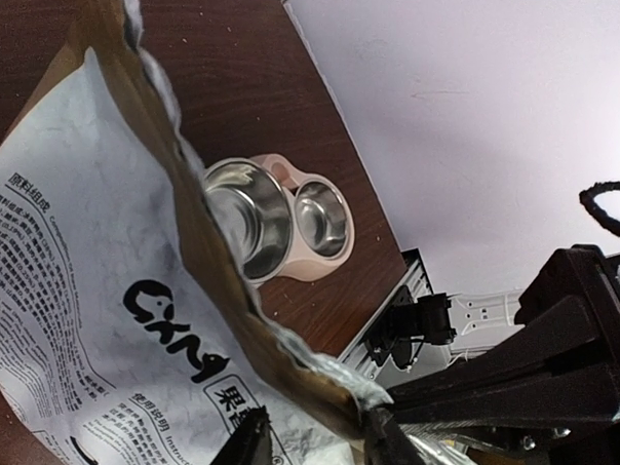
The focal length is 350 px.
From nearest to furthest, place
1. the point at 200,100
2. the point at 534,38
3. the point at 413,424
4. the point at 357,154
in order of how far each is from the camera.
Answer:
the point at 413,424, the point at 200,100, the point at 534,38, the point at 357,154

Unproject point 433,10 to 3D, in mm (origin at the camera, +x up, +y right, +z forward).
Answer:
(454, 249, 577)

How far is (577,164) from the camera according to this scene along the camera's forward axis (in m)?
0.533

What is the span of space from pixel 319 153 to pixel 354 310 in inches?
11.31

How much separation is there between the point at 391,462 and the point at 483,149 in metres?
0.696

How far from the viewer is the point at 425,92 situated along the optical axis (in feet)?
2.148

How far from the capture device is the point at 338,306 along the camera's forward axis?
543 millimetres

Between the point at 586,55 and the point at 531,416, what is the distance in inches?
27.64

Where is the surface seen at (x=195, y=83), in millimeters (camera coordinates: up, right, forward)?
(214, -164, 447)

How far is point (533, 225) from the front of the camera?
2.045 ft

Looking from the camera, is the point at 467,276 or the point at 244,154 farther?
the point at 467,276

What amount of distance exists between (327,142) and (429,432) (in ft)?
1.986

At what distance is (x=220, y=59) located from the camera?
49.6cm

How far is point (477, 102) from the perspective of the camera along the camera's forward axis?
1.979 feet

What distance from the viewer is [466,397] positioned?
0.297 ft

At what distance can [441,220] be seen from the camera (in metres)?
0.733

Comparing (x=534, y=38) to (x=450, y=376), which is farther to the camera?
(x=534, y=38)

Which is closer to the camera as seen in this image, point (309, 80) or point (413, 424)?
point (413, 424)

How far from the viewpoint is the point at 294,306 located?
0.475 metres

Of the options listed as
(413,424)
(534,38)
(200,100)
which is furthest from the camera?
(534,38)

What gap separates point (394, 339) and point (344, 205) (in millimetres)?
274

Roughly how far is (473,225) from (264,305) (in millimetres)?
503

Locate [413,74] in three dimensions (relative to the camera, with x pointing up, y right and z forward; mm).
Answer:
(333, 215, 654)
